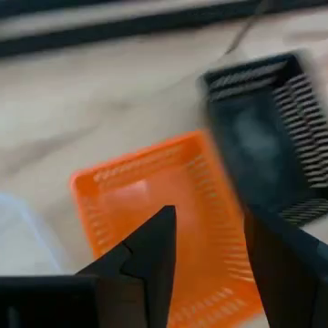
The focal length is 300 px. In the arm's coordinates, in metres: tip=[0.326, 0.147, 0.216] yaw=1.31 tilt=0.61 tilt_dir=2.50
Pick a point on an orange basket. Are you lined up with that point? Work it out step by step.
Orange basket: pixel (127, 195)
Spot straight below the gripper: (142, 226)
Offset right in the image ≈ -0.019 m
Offset up in the image ≈ 0.032 m
Image right, in the arm's axes = (cos(yaw), sin(yaw)) = (cos(1.31), sin(1.31)) = (0.258, 0.966)
Image up, in the arm's axes = (-sin(yaw), cos(yaw)) = (-0.966, 0.258)
Move = offset right * image right + offset up * image up = -0.019 * (0.258, 0.966) + 0.032 * (-0.966, 0.258) = (-0.036, -0.010) m
New position = tip + move = (0.326, 0.147) + (-0.036, -0.010) = (0.290, 0.137) m
Length of the move = sqrt((-0.036)^2 + (-0.010)^2) = 0.037 m
Lined up (within 0.02 m)? 0.037 >= 0.02, so no
